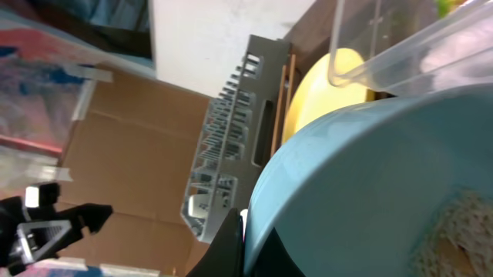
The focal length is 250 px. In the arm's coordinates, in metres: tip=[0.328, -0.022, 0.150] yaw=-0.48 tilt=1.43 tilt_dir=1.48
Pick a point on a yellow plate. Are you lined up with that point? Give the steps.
Yellow plate: at (319, 98)
Going straight down, the gripper lands at: (324, 241)
Offset right in the image ~ -0.097 m
Offset up in the image ~ 0.257 m
Image right, in the arm's axes = (cos(yaw), sin(yaw)) = (cos(-0.48), sin(-0.48)) = (0.887, -0.462)
Image up, in the arm's axes = (-sin(yaw), cos(yaw)) = (0.462, 0.887)
Move = offset right * image right + offset up * image up = -0.097 * (0.887, -0.462) + 0.257 * (0.462, 0.887) = (0.033, 0.273) m
Target = tip + move = (0.328, -0.022) + (0.033, 0.273) = (0.361, 0.251) m
Distance to move = sqrt(0.033**2 + 0.273**2) = 0.275 m
Lined up (within 0.02 m)? 0.275 >= 0.02, so no
